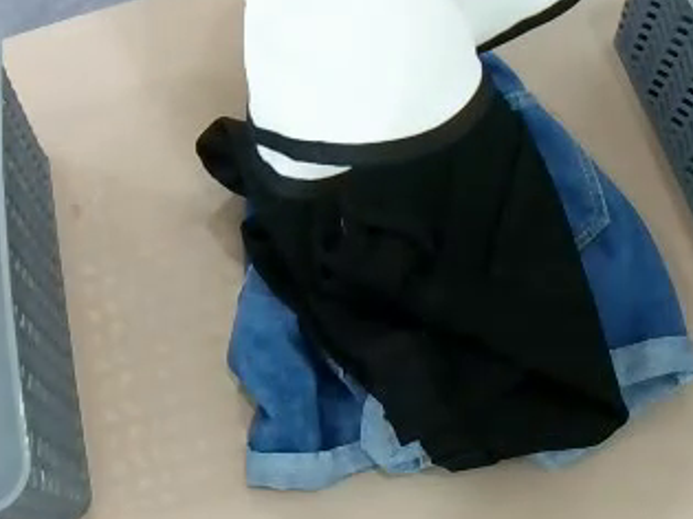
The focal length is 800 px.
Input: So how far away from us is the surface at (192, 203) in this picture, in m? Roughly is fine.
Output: I'd say 0.55 m.
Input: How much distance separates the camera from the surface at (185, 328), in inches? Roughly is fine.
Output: Close to 20 in.
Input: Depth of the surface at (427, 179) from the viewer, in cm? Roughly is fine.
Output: Somewhere near 46 cm.
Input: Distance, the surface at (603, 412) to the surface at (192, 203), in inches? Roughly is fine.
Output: Roughly 12 in in a straight line.
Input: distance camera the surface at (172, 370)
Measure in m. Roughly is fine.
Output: Depth: 0.50 m.
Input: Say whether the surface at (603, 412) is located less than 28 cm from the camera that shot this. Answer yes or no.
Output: No
